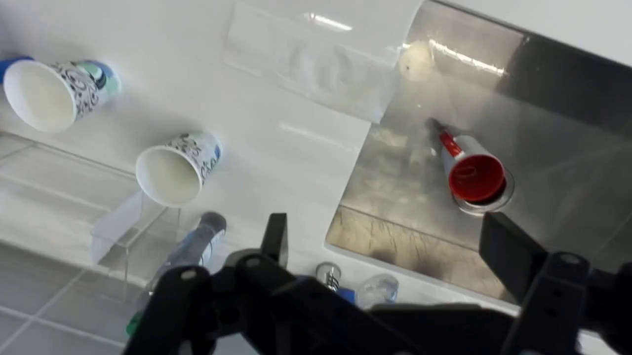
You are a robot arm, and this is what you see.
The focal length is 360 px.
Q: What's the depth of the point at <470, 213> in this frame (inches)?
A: 29.7in
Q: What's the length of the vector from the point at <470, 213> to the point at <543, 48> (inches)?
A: 13.1in
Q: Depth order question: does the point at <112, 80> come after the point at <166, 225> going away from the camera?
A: no
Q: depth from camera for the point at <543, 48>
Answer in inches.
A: 23.4in
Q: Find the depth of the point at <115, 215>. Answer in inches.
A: 21.4in
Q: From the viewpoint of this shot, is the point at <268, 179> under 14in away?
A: no
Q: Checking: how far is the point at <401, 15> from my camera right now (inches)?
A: 17.9in
